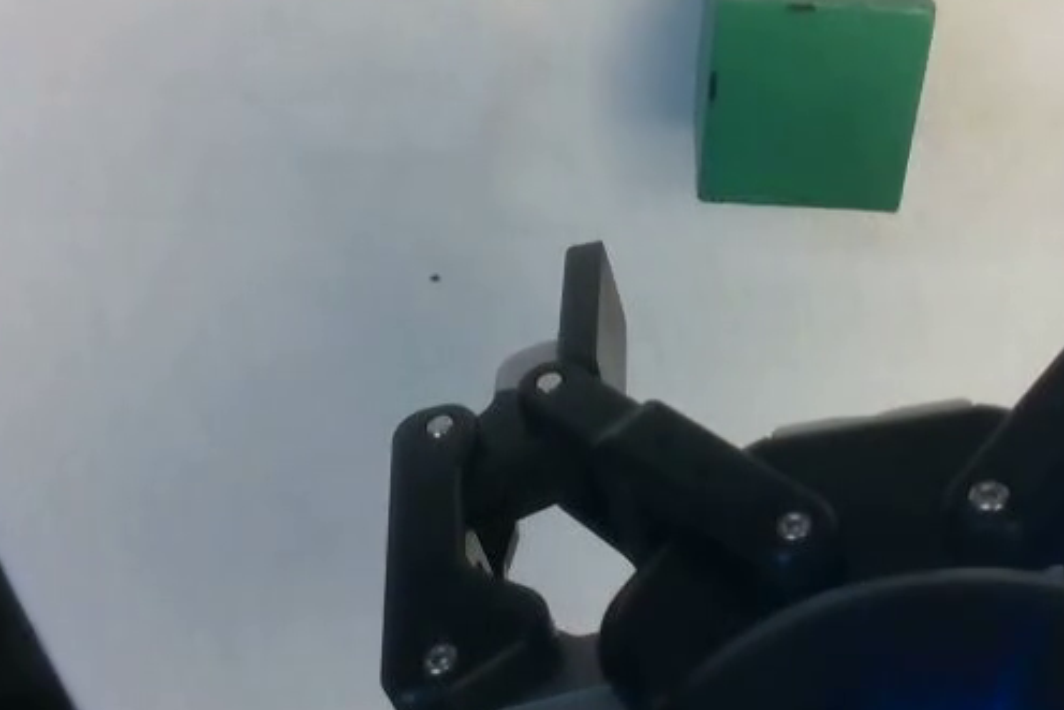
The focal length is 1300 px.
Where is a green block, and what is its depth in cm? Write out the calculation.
Location: (809, 69)
Endpoints: (700, 65), (923, 77)
Apparent size = √((923 − 700)² + (77 − 65)²) = 223 px
Physical size ≈ 5.0 cm
Depth = focal length × physical size ÷ apparent size = 1300 × 5.0 ÷ 223 = 29.1 cm
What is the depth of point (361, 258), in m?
0.376
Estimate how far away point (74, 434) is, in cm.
41.3
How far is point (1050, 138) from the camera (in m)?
0.355
